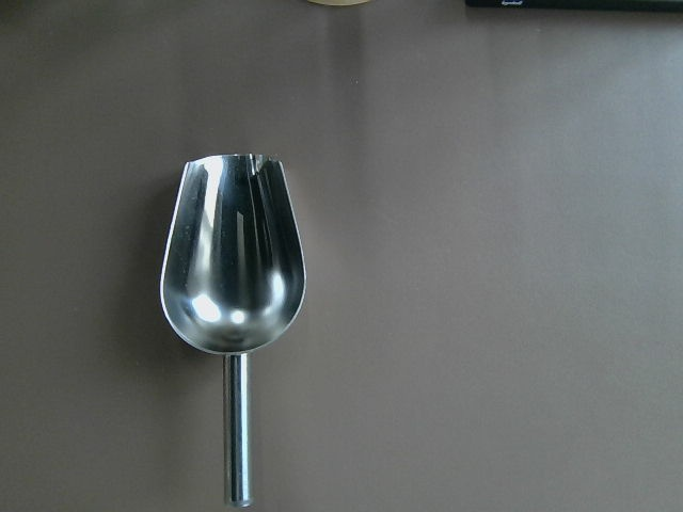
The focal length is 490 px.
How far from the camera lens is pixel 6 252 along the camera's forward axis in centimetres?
36.1

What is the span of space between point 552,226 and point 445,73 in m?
0.141

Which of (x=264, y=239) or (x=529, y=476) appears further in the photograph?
(x=529, y=476)

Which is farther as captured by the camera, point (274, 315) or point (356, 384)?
point (356, 384)

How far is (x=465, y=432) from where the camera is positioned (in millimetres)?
369

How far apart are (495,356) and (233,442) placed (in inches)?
7.88

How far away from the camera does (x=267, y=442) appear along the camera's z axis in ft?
1.197

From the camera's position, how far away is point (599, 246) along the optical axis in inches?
14.69

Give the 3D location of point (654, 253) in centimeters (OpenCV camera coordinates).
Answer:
(23.7, -0.1, 37.4)

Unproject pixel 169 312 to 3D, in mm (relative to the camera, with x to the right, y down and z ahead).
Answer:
(-116, 38, 329)

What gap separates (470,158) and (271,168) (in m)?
0.148

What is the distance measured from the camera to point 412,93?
37.1cm

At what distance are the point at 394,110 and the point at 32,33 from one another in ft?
0.899

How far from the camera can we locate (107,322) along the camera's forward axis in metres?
0.362

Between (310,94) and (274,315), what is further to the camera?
(310,94)

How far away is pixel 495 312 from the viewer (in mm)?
370

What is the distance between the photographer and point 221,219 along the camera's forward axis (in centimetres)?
34.4

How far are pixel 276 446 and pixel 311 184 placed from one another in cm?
19.6

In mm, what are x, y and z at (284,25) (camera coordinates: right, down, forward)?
(-44, -172, 369)

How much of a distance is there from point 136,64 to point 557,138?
0.320 meters

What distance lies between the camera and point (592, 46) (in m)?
0.375
